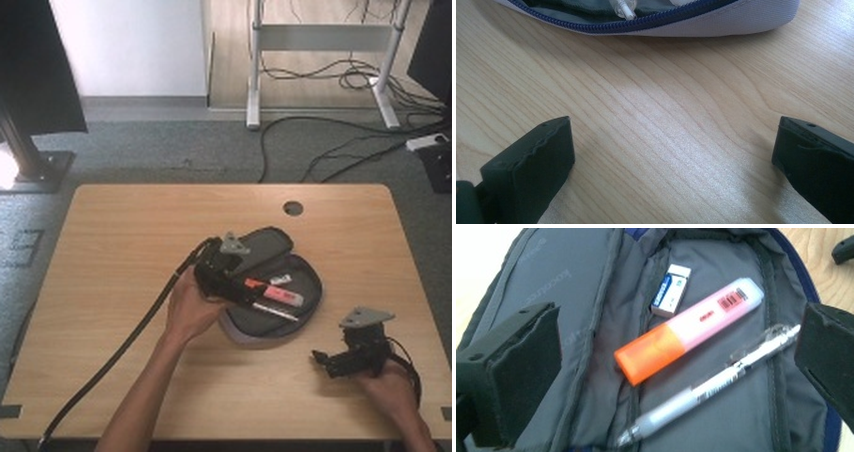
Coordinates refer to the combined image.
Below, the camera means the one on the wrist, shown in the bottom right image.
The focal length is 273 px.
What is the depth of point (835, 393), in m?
0.079
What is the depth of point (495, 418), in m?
0.067
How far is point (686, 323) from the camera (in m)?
0.182
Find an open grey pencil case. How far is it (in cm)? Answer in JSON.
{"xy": [553, 270], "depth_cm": 19.9}
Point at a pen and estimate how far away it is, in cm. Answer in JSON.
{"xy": [708, 384], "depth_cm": 16.9}
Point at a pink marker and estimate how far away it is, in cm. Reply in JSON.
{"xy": [690, 328], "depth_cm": 18.1}
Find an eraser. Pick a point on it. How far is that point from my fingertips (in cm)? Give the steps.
Where the fingertips would meet: at (685, 324), depth ~ 11.2 cm
Eraser: at (671, 290), depth ~ 20.6 cm
Ahead = object depth - fingertip depth = 20.6 - 11.2 = 9.4 cm
Right of the fingertips ~ -0.2 cm
Down from the fingertips ~ -2.4 cm
Distance = sqrt(ahead**2 + right**2 + down**2) = sqrt(9.4**2 + (-0.2)**2 + (-2.4)**2) = 9.7 cm
